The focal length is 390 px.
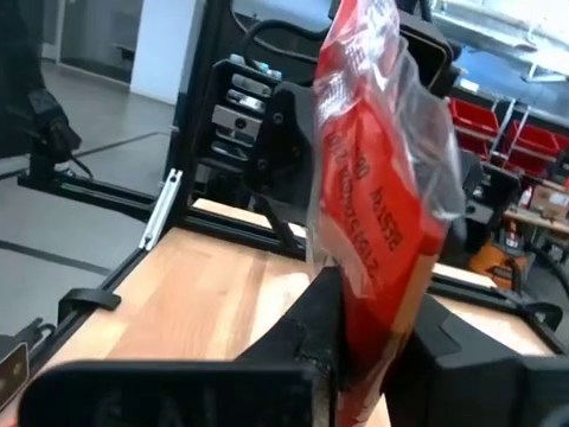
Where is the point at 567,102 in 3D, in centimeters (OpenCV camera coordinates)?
(333.8, -130.9, 424.8)

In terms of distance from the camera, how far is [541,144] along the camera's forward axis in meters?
3.989

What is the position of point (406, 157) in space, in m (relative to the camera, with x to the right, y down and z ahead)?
(0.022, -0.010, 0.069)

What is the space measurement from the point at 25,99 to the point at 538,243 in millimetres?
3809

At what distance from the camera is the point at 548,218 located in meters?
3.166

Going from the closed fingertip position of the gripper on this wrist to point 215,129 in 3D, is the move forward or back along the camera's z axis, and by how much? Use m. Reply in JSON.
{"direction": "forward", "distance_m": 0.110}

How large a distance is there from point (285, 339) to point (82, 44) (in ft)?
18.829

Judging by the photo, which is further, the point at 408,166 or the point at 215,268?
the point at 215,268

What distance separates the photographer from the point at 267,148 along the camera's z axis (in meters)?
0.198

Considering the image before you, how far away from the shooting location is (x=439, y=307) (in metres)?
0.075

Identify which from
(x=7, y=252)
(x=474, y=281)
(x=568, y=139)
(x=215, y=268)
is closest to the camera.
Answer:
(x=215, y=268)

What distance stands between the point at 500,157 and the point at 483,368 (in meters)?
4.661

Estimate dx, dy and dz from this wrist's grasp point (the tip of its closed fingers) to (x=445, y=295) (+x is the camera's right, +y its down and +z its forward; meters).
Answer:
(0.302, 0.145, 0.630)

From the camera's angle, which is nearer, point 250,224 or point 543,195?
point 250,224

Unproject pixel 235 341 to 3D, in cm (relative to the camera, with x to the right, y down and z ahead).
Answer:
(-5.9, 15.5, 47.0)

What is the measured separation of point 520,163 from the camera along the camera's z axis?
4.035 meters

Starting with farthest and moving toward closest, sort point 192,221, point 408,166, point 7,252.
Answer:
point 7,252
point 192,221
point 408,166

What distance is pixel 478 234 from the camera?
9.10 inches

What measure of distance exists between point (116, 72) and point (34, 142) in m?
4.874

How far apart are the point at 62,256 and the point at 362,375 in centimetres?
223.6

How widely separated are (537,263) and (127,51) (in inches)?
202.77

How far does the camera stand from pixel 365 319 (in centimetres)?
7.5

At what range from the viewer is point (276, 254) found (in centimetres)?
72.5

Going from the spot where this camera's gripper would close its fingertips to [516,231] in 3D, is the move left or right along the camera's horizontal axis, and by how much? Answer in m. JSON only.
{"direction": "right", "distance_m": 1.909}

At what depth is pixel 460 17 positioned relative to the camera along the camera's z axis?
4214 millimetres

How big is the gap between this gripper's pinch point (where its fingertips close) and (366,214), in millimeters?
36

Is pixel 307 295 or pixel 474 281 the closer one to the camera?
pixel 307 295
